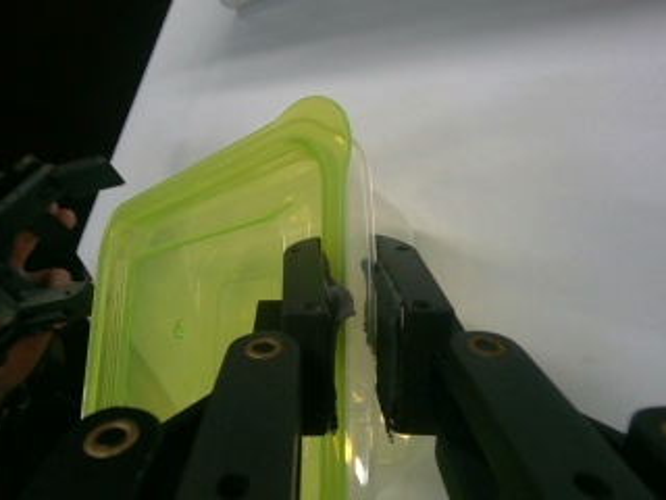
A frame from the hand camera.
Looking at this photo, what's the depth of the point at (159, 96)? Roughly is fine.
Roughly 42cm.

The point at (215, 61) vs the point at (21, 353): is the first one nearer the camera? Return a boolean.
False

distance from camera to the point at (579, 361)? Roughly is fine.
Roughly 11cm.

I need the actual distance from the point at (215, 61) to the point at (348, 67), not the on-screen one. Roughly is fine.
Roughly 17cm.

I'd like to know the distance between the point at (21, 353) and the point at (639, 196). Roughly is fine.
Roughly 34cm.

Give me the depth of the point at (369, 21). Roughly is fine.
Roughly 21cm.

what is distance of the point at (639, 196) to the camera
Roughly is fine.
Roughly 11cm.

